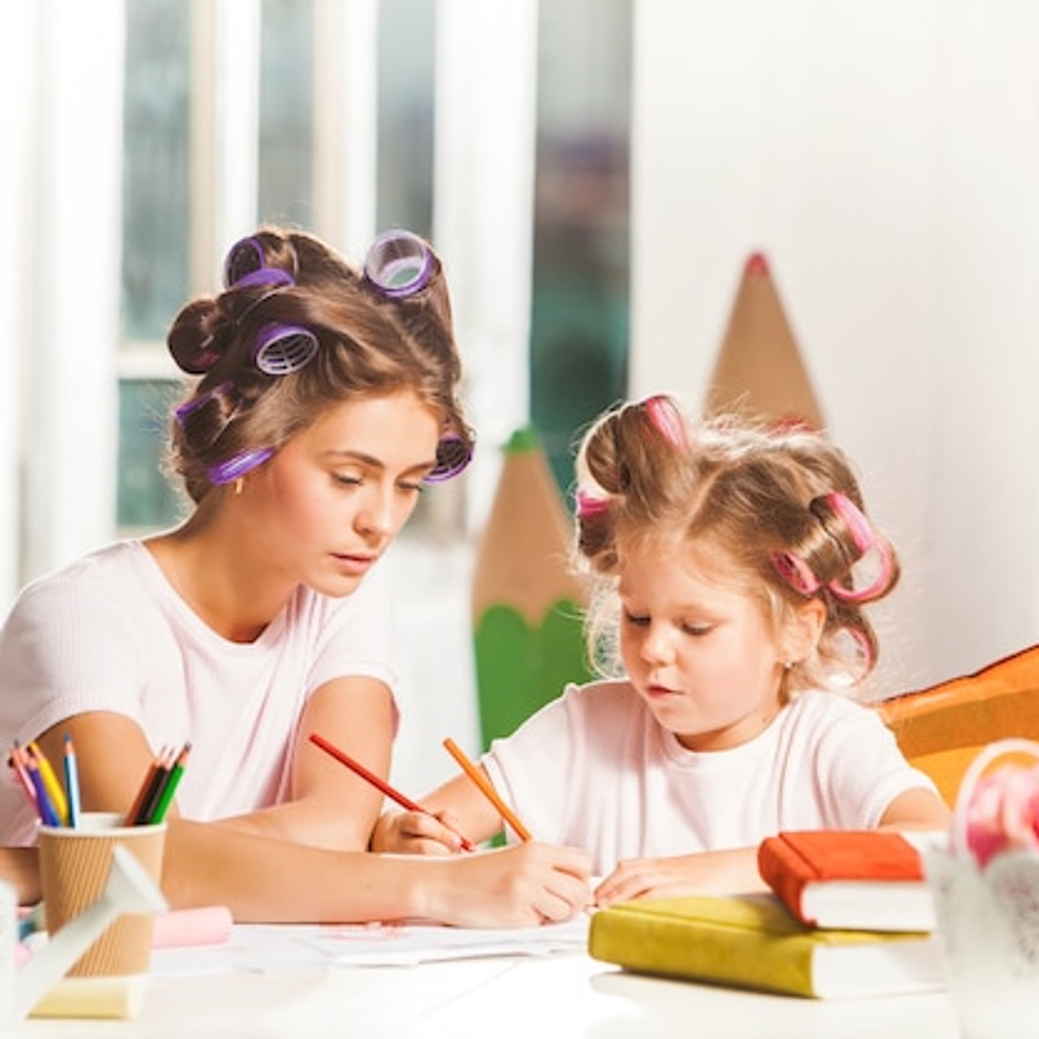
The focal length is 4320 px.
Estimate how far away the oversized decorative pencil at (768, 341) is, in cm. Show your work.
Edge pixels: (761, 252), (762, 420)
True size across the line of sight ≈ 23.1 cm
Size in pixels = sqrt((762 - 761)^2 + (420 - 252)^2) = 168 px
Depth = focal length * true size / size in pixels = 4320 * 23.1 / 168 = 594.0 cm
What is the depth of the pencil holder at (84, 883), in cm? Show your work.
Edge pixels: (100, 813), (100, 978)
True size across the line of sight ≈ 12.2 cm
Size in pixels = 978 - 813 = 165 px
Depth = focal length * true size / size in pixels = 4320 * 12.2 / 165 = 319.4 cm
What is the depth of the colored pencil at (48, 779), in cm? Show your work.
Edge pixels: (29, 742), (68, 825)
True size across the line of sight ≈ 6.8 cm
Size in pixels = sqrt((68 - 29)^2 + (825 - 742)^2) = 92 px
Depth = focal length * true size / size in pixels = 4320 * 6.8 / 92 = 319.3 cm
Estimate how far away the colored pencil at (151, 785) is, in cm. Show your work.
Edge pixels: (169, 753), (131, 826)
True size across the line of sight ≈ 6.2 cm
Size in pixels = sqrt((169 - 131)^2 + (826 - 753)^2) = 82 px
Depth = focal length * true size / size in pixels = 4320 * 6.2 / 82 = 326.6 cm
